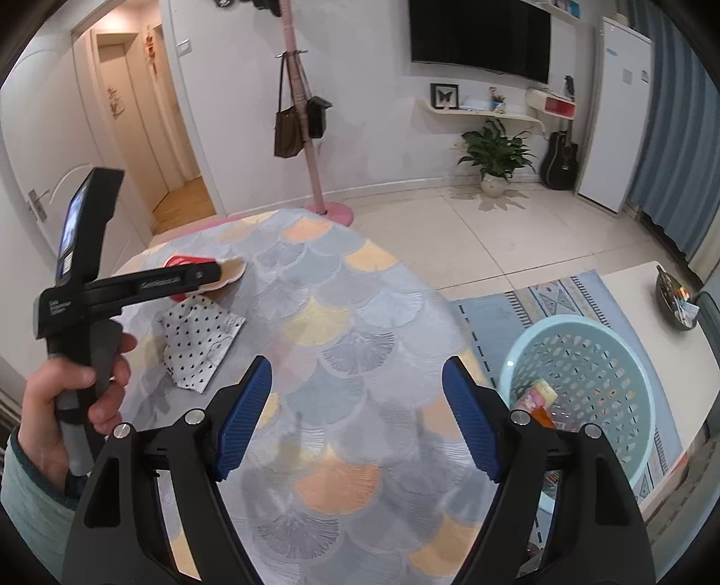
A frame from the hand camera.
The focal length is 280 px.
Camera-wise, the wrapper seen at (198, 342) or the spot at (157, 105), which is closer?
Answer: The wrapper seen at (198, 342).
Depth check: which is nearer the camera, the light blue basket seen at (581, 392) or the cup seen at (233, 271)?
Answer: The cup.
How far is the spot at (596, 252) from where the picture was taken in metres?
Answer: Around 1.27 m.
Could you estimate how far the spot at (448, 190) is from the camera in metres?
Answer: Around 1.75 m.
What is the direct line distance between the light blue basket seen at (581, 392) and the spot at (496, 194) in metres?
Answer: Around 1.65 m.
